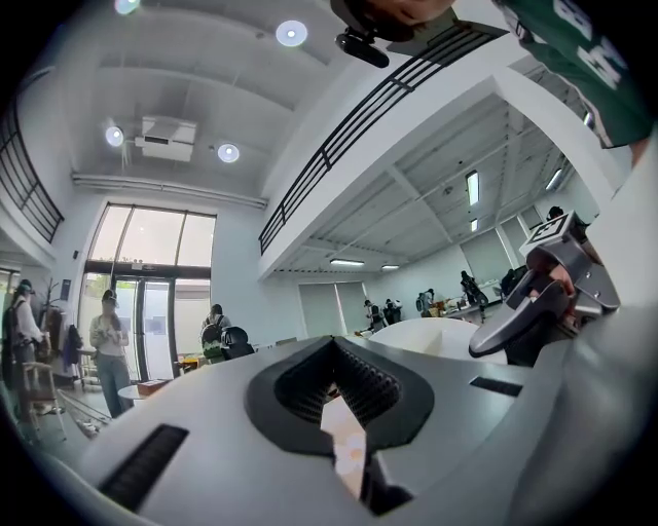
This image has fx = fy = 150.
What distance is the point at (246, 143) from the camera at? Round it. Answer in a sentence. Seen from the camera, the point at (246, 143) lies at a depth of 3.1 m.
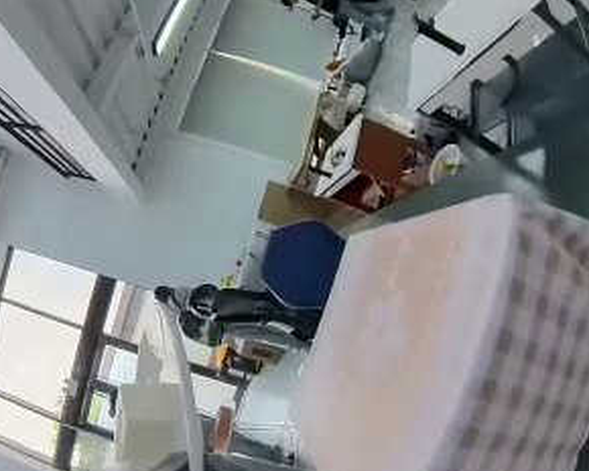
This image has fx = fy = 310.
What distance is the point at (70, 33) from the camera at? Round it. Answer in a sentence. Seen from the camera, the point at (70, 33) lies at a depth of 1.8 m.
